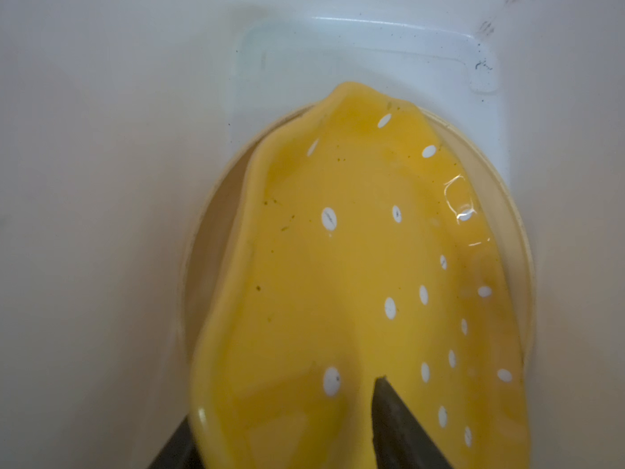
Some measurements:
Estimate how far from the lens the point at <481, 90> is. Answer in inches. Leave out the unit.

8.2

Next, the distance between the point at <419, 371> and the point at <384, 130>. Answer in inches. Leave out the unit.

4.5

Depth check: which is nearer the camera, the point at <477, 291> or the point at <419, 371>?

point at <419, 371>

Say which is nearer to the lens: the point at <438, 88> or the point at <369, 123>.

point at <369, 123>

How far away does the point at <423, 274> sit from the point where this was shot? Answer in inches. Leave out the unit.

6.4

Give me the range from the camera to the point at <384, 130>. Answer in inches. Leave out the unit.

6.2

